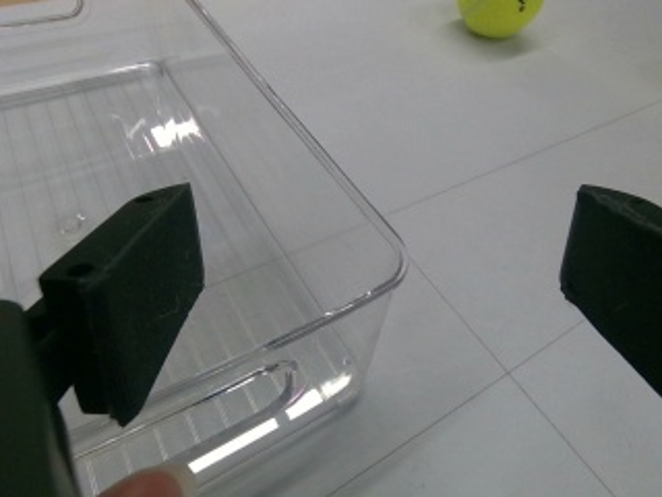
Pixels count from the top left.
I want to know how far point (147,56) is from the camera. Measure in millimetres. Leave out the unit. 301
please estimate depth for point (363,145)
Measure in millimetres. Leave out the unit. 252
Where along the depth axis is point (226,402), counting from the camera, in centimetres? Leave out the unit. 14.9
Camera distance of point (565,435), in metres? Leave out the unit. 0.156
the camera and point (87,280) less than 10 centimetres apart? Yes
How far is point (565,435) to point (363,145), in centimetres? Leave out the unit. 17.1
